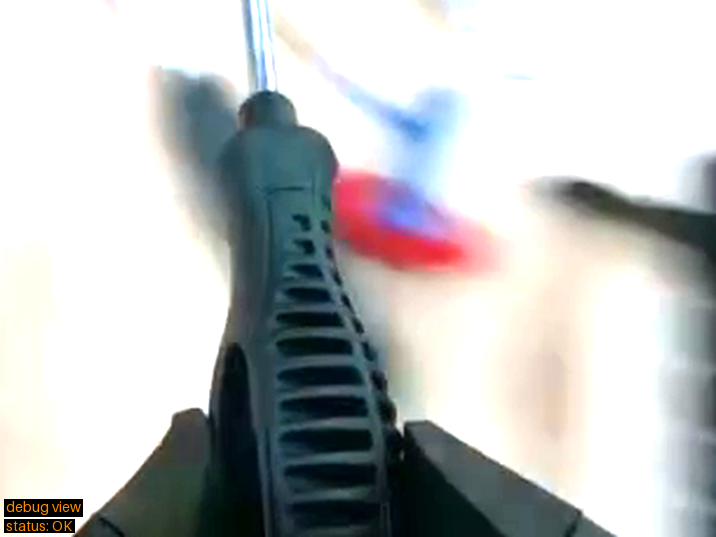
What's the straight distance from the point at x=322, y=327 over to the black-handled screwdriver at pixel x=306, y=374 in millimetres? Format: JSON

{"value_mm": 9}

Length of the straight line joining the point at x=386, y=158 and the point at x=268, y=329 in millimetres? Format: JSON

{"value_mm": 170}

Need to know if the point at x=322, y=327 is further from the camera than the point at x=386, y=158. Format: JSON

{"value": false}

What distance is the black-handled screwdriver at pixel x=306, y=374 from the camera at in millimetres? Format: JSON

{"value_mm": 100}

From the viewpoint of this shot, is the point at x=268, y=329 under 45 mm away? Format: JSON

{"value": false}

